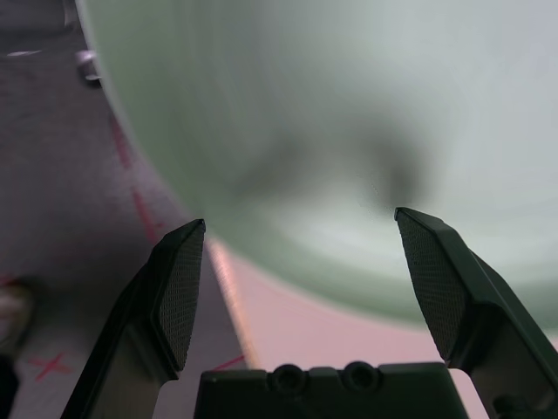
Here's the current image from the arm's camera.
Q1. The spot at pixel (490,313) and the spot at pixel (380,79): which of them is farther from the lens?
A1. the spot at pixel (380,79)

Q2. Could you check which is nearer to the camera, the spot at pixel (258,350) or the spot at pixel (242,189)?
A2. the spot at pixel (242,189)

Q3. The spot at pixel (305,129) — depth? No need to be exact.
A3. 141 mm

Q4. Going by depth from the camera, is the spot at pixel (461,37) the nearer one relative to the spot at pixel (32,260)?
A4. yes

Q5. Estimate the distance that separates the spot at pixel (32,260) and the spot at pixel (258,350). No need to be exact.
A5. 1071 mm

